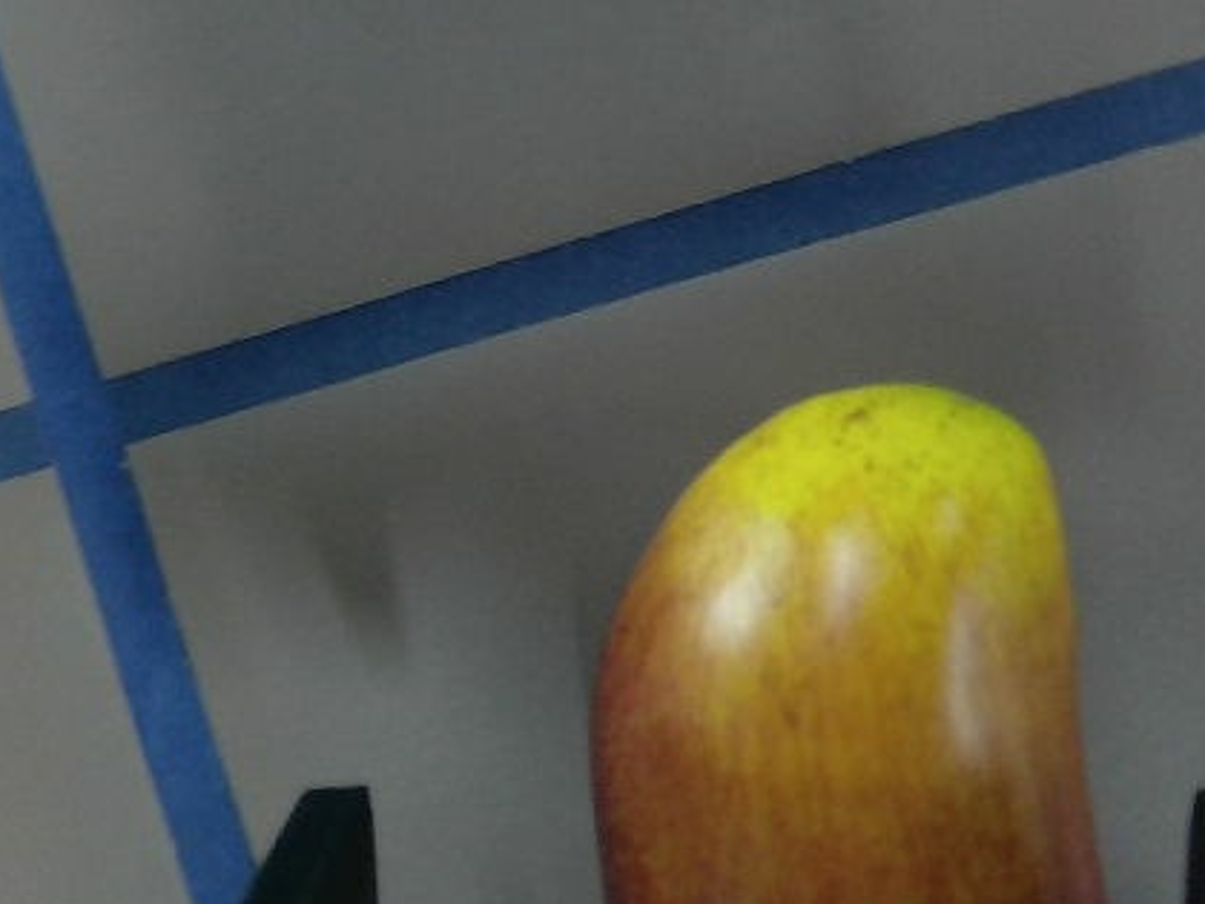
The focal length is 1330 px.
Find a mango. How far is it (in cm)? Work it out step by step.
Position in the image: (850, 764)
Endpoints: (596, 778), (1081, 721)
Span in the image = √((1081 − 596)² + (778 − 721)²) = 488 px
Actual span ≈ 6.0 cm
Distance from the camera = focal length × actual span ÷ span in the image = 1330 × 6.0 ÷ 488 = 16.4 cm
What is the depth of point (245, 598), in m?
0.190
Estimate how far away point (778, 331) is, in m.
0.185
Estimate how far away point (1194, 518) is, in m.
0.191
